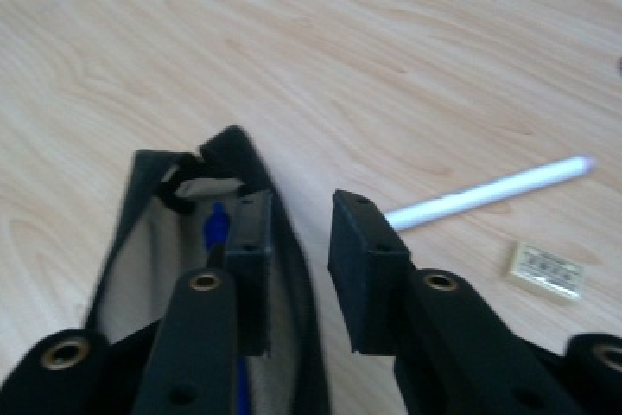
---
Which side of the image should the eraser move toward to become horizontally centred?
left
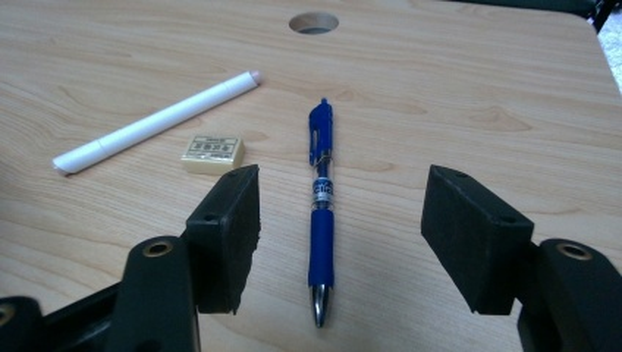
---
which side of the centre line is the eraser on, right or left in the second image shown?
left
